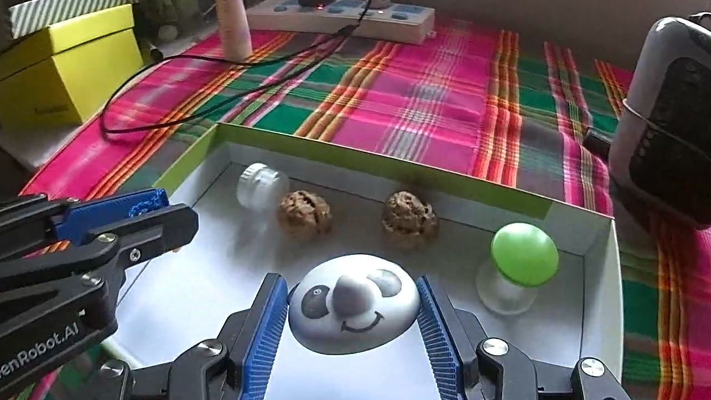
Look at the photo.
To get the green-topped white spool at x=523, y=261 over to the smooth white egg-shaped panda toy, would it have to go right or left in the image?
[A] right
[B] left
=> [B] left
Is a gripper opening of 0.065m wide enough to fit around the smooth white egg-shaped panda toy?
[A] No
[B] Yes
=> [B] Yes
